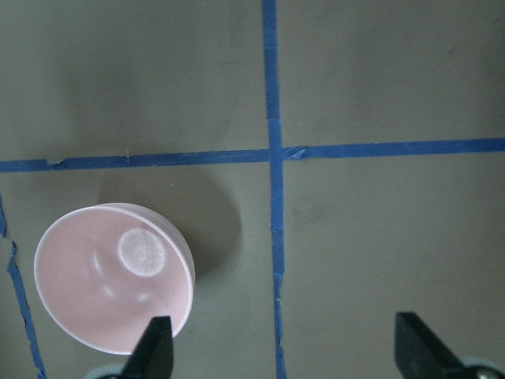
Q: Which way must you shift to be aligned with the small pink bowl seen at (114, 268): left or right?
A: left
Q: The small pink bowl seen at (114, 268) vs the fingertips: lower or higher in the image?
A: higher
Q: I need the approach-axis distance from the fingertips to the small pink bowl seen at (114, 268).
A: 218 millimetres
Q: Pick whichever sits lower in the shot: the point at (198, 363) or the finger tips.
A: the point at (198, 363)
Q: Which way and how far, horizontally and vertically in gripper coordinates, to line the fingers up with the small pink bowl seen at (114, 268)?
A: 160 millimetres to the left; 46 millimetres down
